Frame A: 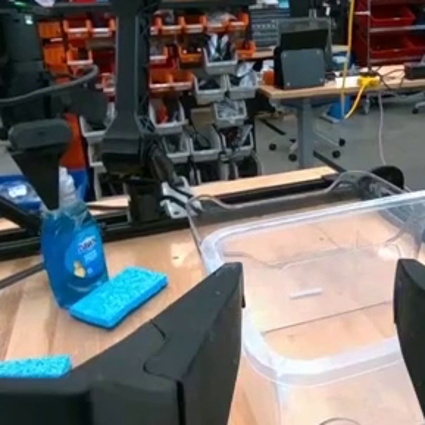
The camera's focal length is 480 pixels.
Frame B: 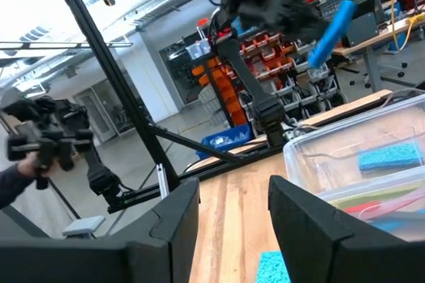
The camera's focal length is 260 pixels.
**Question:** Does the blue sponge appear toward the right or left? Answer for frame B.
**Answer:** right

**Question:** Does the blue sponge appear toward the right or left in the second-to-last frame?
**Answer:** left

